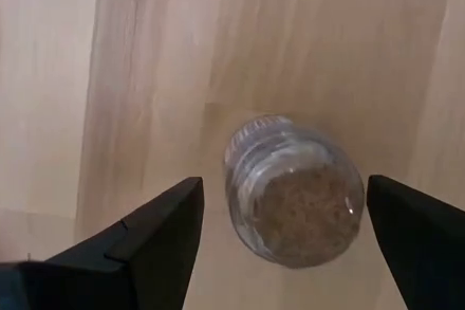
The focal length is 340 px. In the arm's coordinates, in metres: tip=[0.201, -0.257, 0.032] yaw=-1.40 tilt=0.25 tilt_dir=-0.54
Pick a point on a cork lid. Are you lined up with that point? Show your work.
Cork lid: pixel (298, 202)
Going straight down, the gripper lands at: (280, 193)
Offset right in the image ≈ 0.000 m
Offset up in the image ≈ 0.004 m
Image right, in the arm's axes = (cos(yaw), sin(yaw)) = (cos(-1.40), sin(-1.40)) = (0.170, -0.985)
Image up, in the arm's axes = (-sin(yaw), cos(yaw)) = (0.985, 0.170)
Move = offset right × image right + offset up × image up = 0.000 × (0.170, -0.985) + 0.004 × (0.985, 0.170) = (0.004, 0.001) m
New position = tip + move = (0.201, -0.257) + (0.004, 0.001) = (0.205, -0.256) m
Distance to move = √(0.004² + 0.001²) = 0.004 m
Lined up (within 0.02 m)? 0.004 < 0.02, so yes
